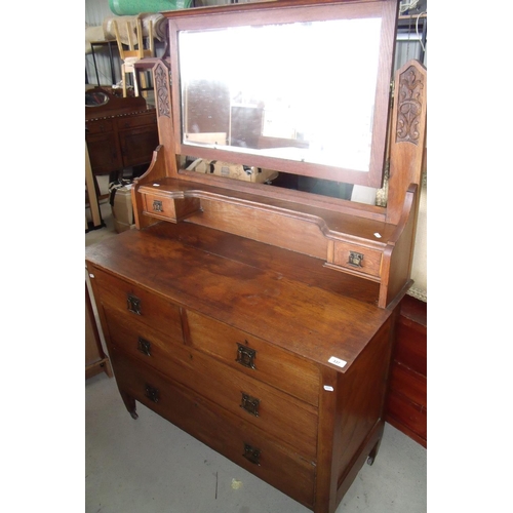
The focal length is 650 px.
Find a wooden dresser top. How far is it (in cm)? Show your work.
Pixel: (248, 286)
Endpoints: (88, 247), (378, 329)
Size in pixels = √((378 - 88)² + (329 - 247)²) = 301 px
True size ≈ 99.7 cm
Distance = focal length · true size / size in pixels = 650 · 99.7 / 301 = 215.3 cm
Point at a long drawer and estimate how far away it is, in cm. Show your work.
Pixel: (223, 386)
Endpoints: (108, 324), (315, 435)
Size in pixels = √((315 - 108)² + (435 - 324)²) = 235 px
True size ≈ 78.6 cm
Distance = focal length · true size / size in pixels = 650 · 78.6 / 235 = 217.4 cm
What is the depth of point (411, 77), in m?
1.90
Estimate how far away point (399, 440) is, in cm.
262.4
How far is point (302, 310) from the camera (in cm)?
201.6
